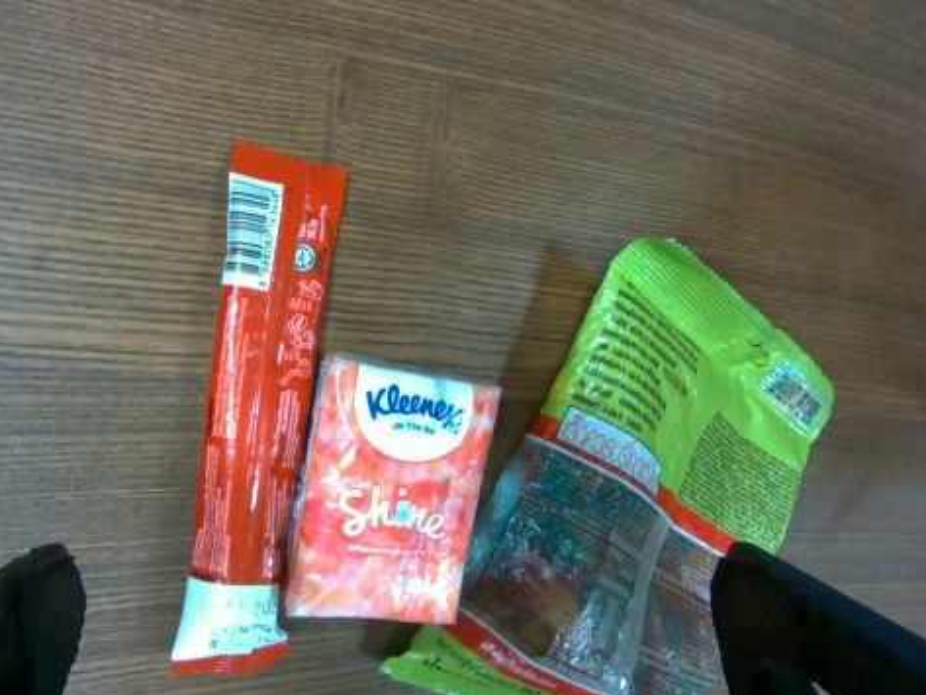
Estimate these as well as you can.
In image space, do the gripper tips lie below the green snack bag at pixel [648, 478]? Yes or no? Yes.
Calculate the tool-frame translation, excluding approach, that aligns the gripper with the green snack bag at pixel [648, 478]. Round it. Move 9 centimeters to the right and 6 centimeters down.
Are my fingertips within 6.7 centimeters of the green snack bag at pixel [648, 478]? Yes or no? no
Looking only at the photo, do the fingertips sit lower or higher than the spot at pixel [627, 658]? The fingertips are higher in the photo.
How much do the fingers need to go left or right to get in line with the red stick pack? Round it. About 3 centimeters to the left.
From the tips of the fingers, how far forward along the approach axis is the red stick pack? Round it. 12 centimeters forward.
